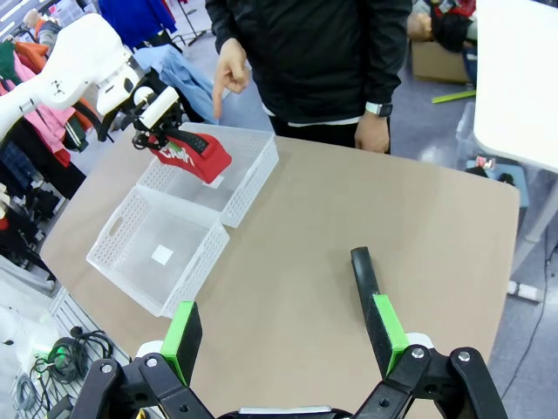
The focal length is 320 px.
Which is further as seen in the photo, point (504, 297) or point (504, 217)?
point (504, 217)

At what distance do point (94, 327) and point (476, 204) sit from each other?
100.0cm

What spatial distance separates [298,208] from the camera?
24.19 inches

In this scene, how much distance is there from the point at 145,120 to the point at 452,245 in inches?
21.80

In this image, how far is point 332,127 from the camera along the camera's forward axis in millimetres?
832

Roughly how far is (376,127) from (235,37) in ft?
1.295

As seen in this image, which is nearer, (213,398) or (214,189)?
(213,398)

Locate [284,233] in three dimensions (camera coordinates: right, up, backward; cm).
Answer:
(1.0, -3.3, -59.5)

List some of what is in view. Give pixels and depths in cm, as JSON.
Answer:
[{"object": "stapler", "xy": [359, 266], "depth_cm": 45.4}]

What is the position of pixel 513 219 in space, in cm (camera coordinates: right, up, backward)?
(41.6, -0.6, -45.6)

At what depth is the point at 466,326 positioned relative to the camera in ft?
1.315

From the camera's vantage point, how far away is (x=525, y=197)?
3.059 ft

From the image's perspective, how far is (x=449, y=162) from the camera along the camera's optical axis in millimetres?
1609

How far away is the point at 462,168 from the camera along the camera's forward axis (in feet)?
5.104

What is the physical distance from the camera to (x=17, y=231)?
220.6 centimetres

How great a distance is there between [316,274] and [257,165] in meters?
0.241

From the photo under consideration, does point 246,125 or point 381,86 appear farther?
point 246,125

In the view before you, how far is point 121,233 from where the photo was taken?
692 millimetres
